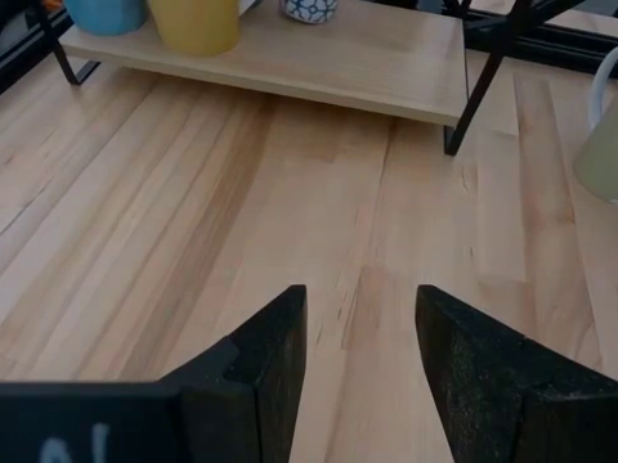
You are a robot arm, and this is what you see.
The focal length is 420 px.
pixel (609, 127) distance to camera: 36.1 centimetres
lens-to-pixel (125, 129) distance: 40.9 centimetres
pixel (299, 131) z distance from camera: 42.2 centimetres
